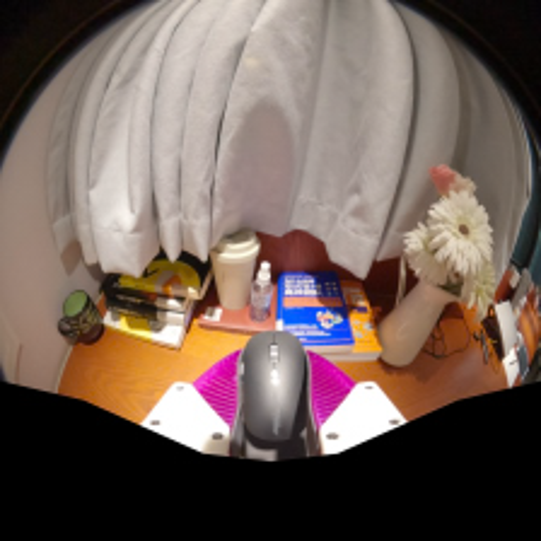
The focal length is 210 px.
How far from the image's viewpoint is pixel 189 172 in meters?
0.22

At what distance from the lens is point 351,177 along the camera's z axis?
0.952 ft

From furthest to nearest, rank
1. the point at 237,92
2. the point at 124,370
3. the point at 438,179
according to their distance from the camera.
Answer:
the point at 124,370
the point at 438,179
the point at 237,92

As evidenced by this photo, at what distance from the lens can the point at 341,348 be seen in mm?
359

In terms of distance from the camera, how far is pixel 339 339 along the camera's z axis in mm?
363

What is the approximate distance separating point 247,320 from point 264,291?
9.1 centimetres

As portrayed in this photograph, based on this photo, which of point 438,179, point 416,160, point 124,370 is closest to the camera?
point 438,179

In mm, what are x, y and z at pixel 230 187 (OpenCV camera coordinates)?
(-54, -111, 266)

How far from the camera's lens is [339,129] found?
0.956ft

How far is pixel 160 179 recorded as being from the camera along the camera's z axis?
216mm

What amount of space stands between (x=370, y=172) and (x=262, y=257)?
0.32 meters

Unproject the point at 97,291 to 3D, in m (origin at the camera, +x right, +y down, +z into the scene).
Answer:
(-0.464, 0.057, 0.418)

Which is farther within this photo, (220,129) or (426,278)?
(426,278)

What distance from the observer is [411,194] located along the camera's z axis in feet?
0.92

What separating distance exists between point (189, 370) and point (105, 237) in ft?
0.90

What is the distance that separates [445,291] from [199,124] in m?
0.42

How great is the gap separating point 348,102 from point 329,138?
0.275 ft

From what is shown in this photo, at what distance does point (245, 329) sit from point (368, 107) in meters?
0.45

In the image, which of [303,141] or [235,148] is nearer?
[235,148]

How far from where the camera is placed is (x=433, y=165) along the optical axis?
23.3 cm

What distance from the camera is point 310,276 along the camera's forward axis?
1.659ft

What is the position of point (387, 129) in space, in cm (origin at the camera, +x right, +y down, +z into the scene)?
(14.8, -17.8, 19.0)

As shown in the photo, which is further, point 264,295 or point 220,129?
point 264,295
